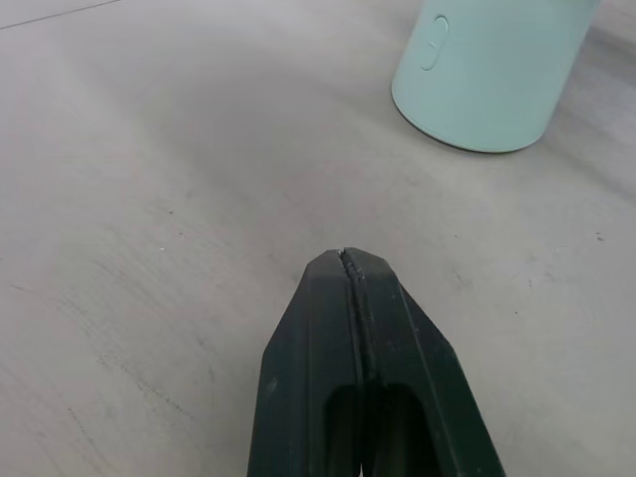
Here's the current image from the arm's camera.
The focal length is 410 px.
For the point at (x=594, y=396) and the button near (x=437, y=43), which is farther from the camera?
=> The button near (x=437, y=43).
How much distance separates the camera from the point at (x=54, y=345)? No need to be exact.
=> 110 mm.
Can you tell me which is farther away, the point at (x=133, y=384) or the point at (x=623, y=221)?
=> The point at (x=623, y=221).
Estimate how far the point at (x=633, y=217) lies from the button near (x=437, y=43) in the physical scene. No need to be exact.
=> 109 mm.
